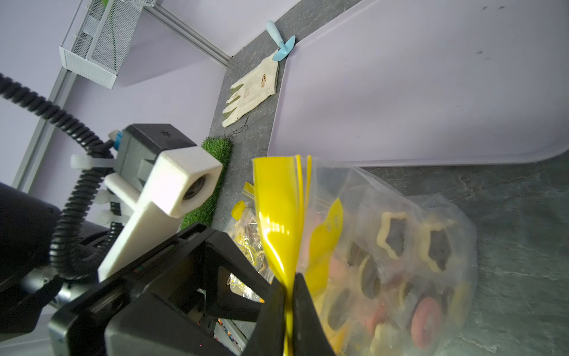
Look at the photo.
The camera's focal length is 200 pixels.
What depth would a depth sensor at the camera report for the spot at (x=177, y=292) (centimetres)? about 13.6 centimeters
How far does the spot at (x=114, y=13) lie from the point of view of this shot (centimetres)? about 49.7 centimeters
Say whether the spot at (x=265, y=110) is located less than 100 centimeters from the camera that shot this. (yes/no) yes
